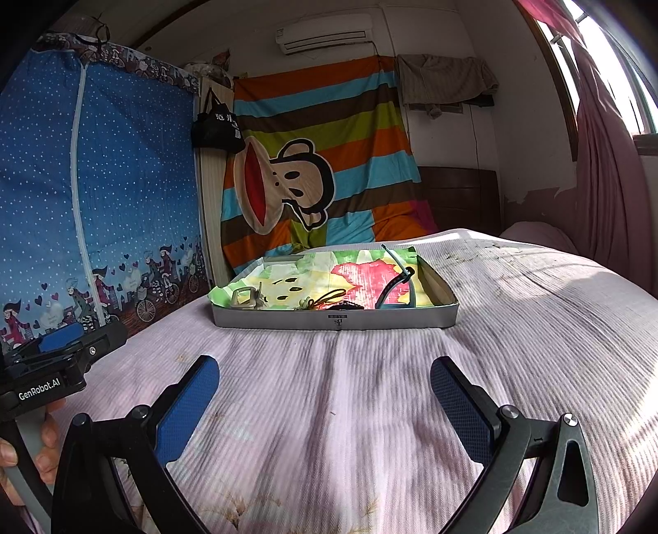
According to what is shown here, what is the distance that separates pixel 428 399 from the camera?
0.657 feet

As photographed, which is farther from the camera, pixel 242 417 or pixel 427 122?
pixel 427 122

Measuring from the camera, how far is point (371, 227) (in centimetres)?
139.9

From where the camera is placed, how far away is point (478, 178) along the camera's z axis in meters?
1.47

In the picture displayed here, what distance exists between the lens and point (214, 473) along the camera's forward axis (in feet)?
0.41

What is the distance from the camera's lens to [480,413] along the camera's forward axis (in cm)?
6.4

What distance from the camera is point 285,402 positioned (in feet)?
0.68

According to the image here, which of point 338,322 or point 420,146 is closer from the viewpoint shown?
point 338,322

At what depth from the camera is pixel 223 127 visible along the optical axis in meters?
1.13

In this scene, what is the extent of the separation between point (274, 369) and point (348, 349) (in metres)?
0.09

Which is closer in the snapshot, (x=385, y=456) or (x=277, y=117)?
(x=385, y=456)

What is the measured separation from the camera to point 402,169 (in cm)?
147.8

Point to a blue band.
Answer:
(397, 283)

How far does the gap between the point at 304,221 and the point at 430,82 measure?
4.676 ft

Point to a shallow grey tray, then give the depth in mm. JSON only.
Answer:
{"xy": [335, 323], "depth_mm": 321}

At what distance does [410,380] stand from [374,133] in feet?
5.56

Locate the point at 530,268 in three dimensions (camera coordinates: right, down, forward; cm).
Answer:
(37.6, -3.2, 34.9)

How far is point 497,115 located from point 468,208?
33.01 inches

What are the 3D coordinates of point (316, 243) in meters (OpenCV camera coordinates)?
(-0.045, -0.247, 1.443)
